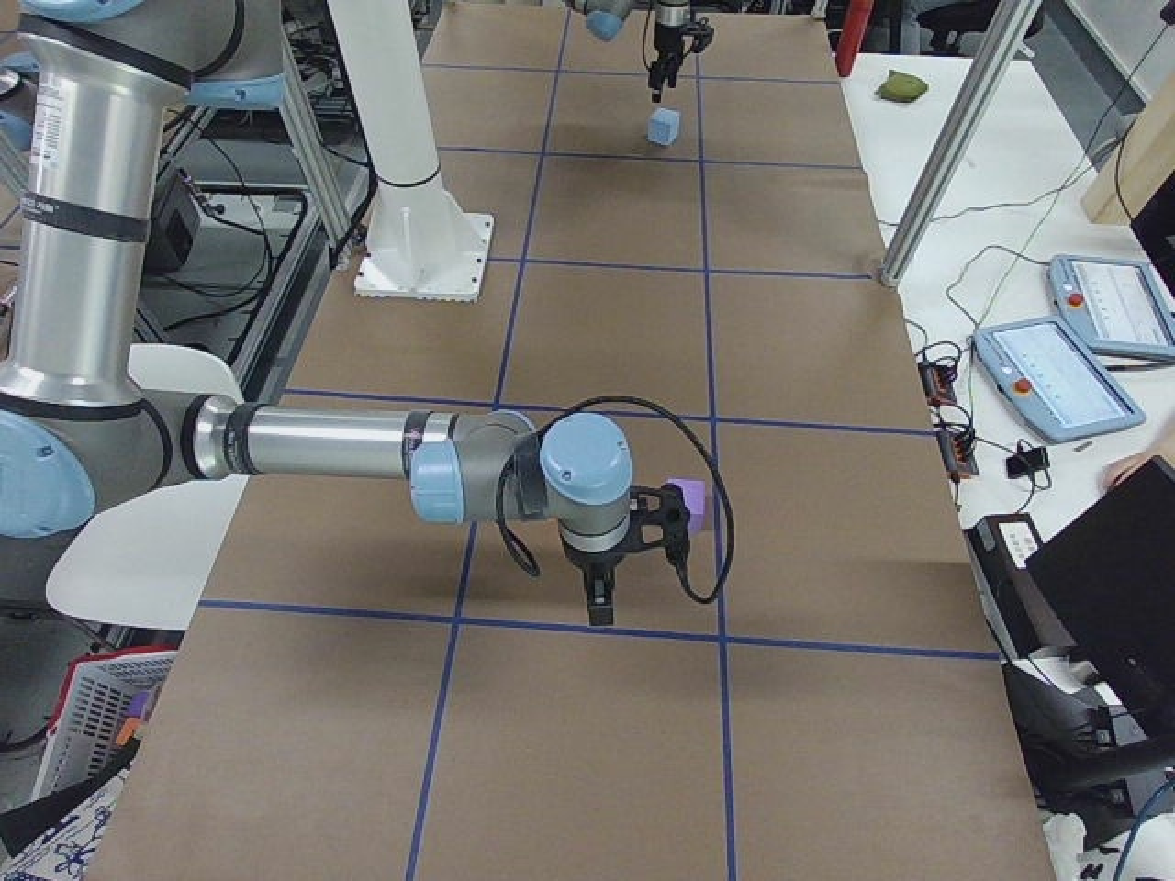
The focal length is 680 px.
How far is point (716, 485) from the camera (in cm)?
115.3
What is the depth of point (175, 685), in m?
0.962
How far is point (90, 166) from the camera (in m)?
0.543
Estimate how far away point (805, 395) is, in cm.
126.8
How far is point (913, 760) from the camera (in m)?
0.910
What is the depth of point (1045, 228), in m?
1.673
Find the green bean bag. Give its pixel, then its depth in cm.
(902, 87), 203.6 cm
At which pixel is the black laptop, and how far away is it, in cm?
(1107, 577), 86.8 cm
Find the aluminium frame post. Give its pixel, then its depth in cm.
(1007, 32), 101.8 cm
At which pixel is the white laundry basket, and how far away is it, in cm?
(105, 698), 165.7 cm
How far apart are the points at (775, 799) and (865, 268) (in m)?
1.067
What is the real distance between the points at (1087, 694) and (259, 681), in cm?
124.4
